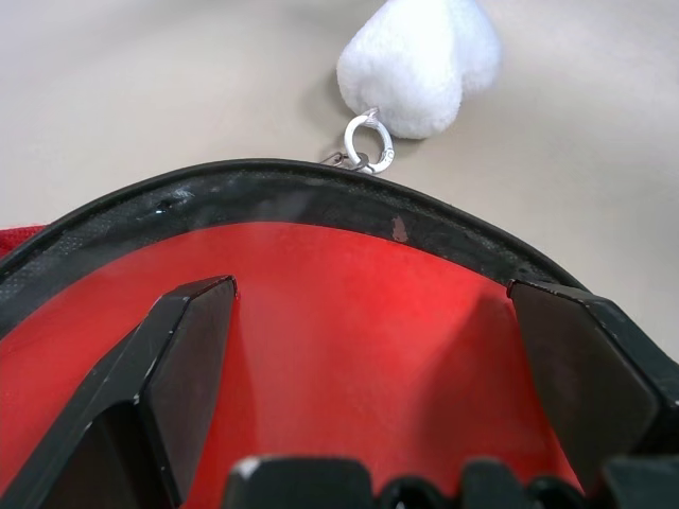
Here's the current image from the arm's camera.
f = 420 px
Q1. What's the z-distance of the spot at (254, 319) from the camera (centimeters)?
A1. 10.3cm

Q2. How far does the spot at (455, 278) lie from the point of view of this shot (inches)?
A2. 4.3in

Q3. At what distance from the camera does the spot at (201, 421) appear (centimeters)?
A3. 7.7cm

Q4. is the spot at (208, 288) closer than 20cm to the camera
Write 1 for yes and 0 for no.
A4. 1

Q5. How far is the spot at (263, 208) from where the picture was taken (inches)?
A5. 4.7in

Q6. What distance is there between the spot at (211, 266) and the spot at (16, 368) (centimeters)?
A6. 4.9cm

